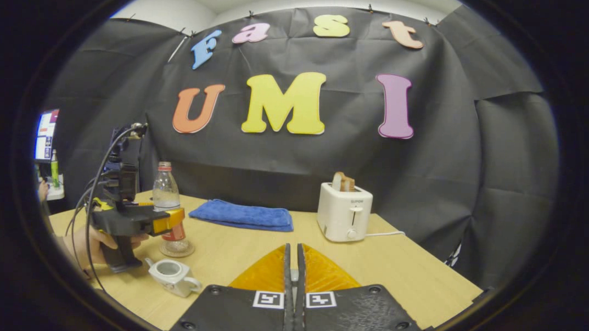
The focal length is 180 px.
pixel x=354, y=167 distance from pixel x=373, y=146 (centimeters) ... 11
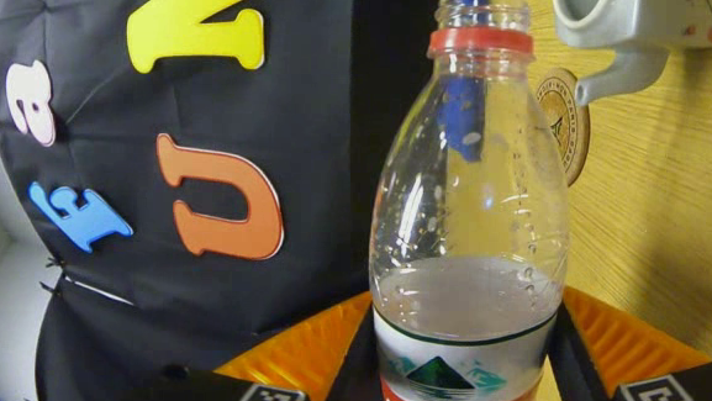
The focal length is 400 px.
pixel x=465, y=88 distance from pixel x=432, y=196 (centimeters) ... 3
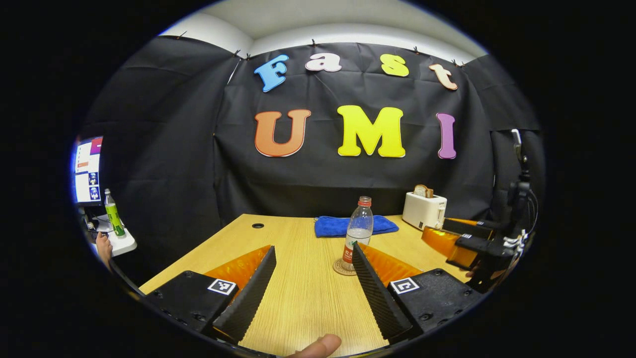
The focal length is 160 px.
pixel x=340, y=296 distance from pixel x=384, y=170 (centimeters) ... 63
